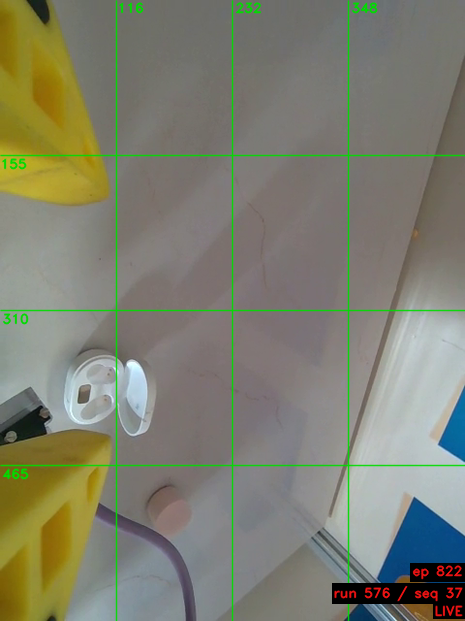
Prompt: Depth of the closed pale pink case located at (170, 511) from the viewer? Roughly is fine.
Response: 39 centimeters

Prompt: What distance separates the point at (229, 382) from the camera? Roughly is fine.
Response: 41 centimeters

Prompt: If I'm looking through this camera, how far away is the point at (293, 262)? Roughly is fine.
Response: 39 centimeters

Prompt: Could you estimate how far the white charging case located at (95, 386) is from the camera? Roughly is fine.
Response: 28 centimeters

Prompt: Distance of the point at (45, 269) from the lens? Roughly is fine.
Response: 24 centimeters

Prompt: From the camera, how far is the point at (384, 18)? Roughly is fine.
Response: 33 centimeters

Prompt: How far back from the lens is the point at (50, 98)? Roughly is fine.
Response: 7 centimeters

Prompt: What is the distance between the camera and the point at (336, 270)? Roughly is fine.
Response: 45 centimeters

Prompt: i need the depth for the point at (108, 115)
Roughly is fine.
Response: 23 centimeters

